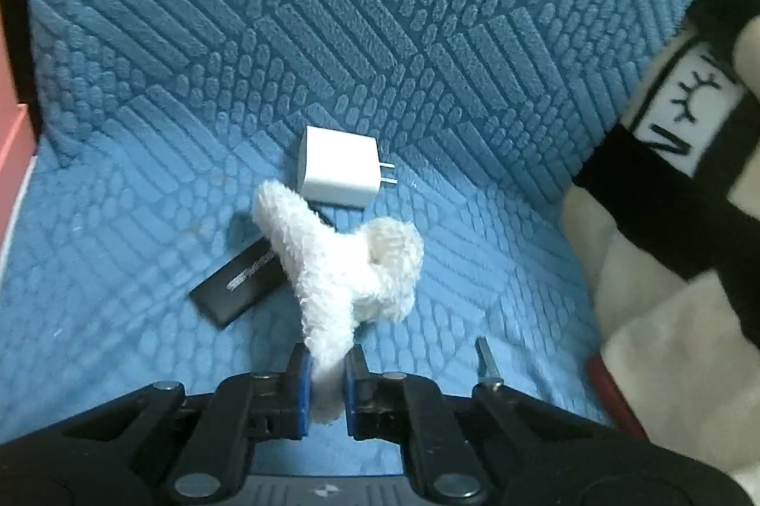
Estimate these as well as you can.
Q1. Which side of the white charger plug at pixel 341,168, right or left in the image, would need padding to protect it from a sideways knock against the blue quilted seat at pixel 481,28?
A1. right

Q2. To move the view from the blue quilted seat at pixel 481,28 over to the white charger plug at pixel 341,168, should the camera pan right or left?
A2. left

